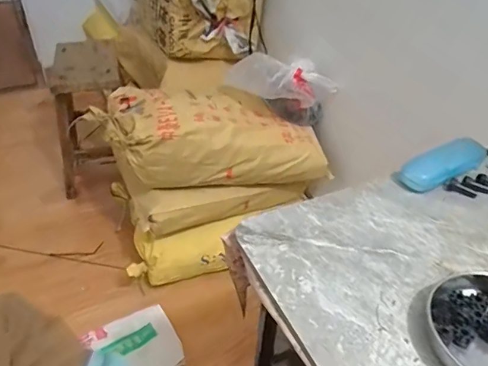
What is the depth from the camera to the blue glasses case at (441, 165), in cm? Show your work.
Edges: (401, 184), (482, 145)
Actual span across the view ≈ 12.9 cm
Apparent span = sqrt((482 - 401)^2 + (184 - 145)^2) = 90 px
Focal length ≈ 420 px
Depth = focal length * actual span / apparent span = 420 * 12.9 / 90 = 60.2 cm
